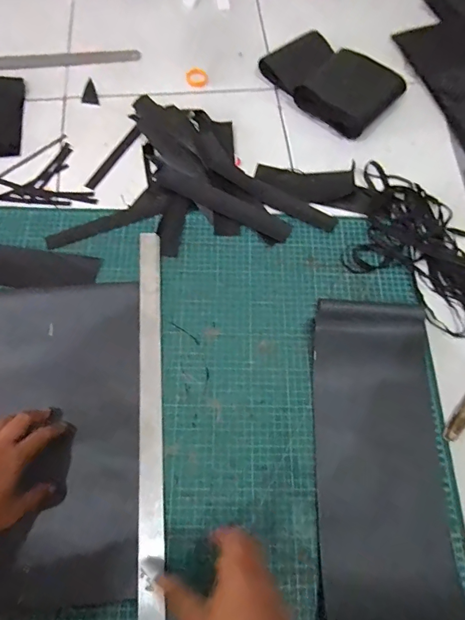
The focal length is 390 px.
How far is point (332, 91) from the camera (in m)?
0.694
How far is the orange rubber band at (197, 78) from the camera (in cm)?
75.8
